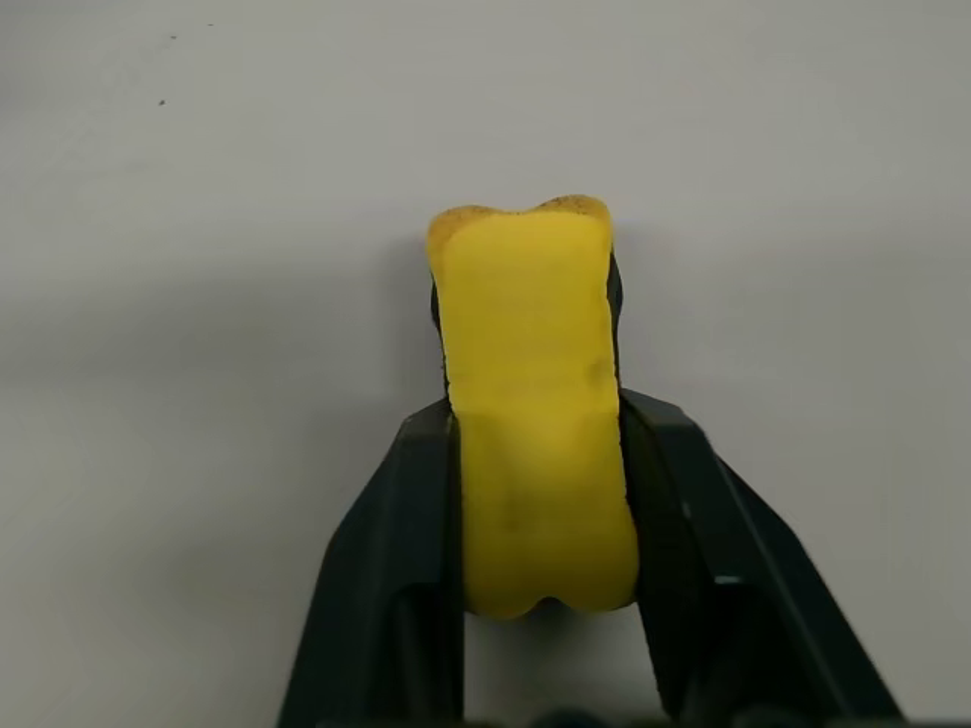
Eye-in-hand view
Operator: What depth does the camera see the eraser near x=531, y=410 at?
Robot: ~0.084 metres
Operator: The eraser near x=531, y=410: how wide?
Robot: ~0.023 metres
